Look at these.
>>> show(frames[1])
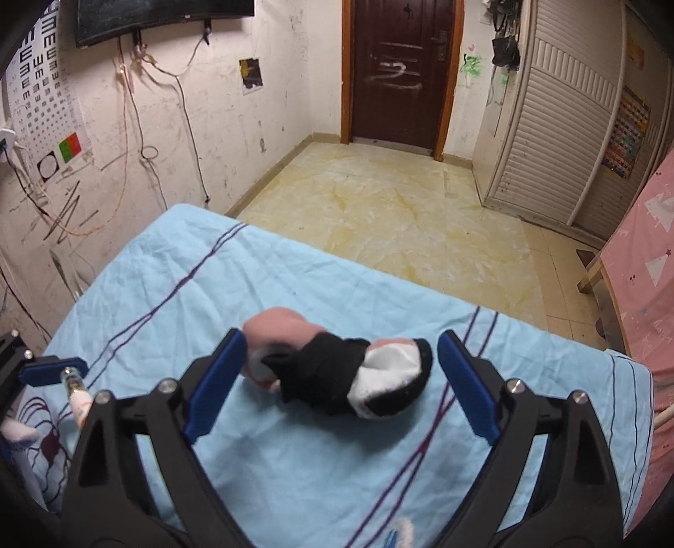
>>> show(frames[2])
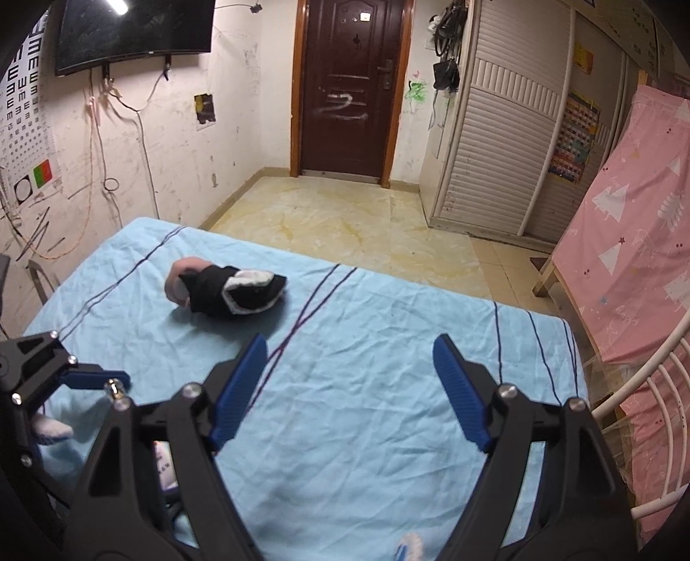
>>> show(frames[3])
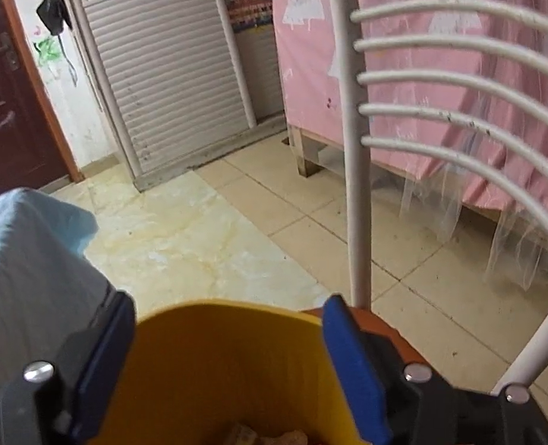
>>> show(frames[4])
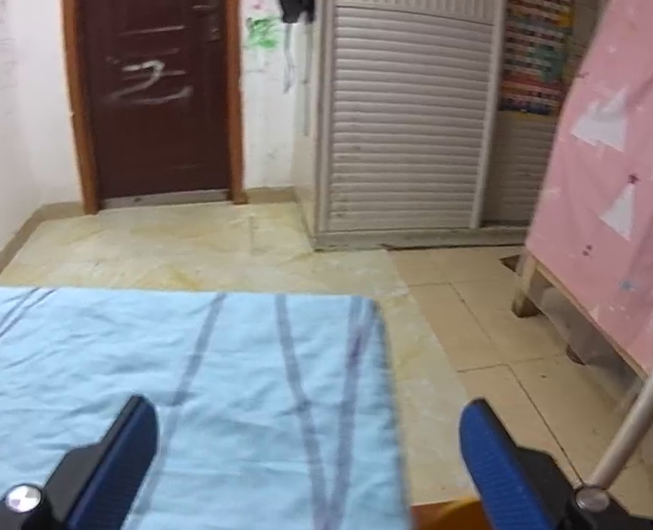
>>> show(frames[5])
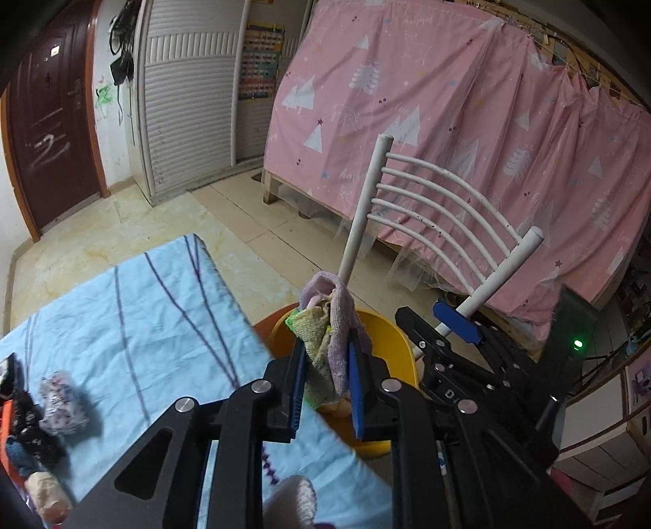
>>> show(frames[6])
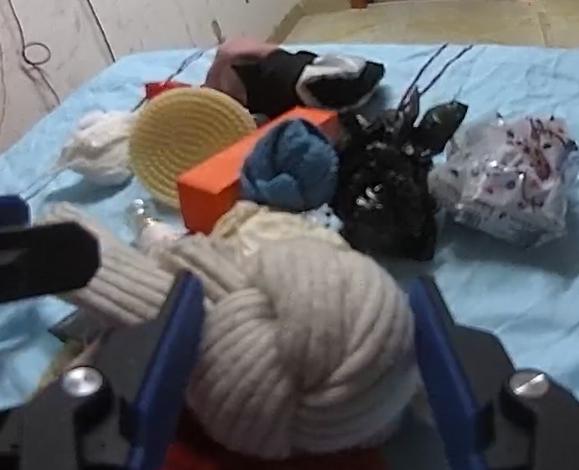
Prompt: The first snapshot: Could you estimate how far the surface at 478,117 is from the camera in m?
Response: ~1.62 m

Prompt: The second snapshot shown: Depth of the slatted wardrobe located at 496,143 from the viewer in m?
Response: ~1.36 m

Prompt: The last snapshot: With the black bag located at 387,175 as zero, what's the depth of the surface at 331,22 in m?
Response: ~2.11 m

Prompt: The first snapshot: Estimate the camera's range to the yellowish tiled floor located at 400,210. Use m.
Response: ~1.50 m

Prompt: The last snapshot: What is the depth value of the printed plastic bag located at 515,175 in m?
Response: ~0.18 m

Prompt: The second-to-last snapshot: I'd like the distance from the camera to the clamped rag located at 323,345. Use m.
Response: ~0.11 m

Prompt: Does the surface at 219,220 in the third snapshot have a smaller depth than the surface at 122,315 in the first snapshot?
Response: nope

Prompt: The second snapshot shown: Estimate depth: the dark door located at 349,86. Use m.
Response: ~1.79 m

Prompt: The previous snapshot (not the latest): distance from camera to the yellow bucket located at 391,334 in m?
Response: ~0.39 m

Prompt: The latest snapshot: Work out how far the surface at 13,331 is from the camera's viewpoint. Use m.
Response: ~0.22 m

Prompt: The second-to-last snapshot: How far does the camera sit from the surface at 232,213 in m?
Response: ~1.55 m

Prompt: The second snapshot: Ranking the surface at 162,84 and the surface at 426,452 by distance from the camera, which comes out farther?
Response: the surface at 162,84

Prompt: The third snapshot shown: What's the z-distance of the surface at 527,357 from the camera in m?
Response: ~0.26 m

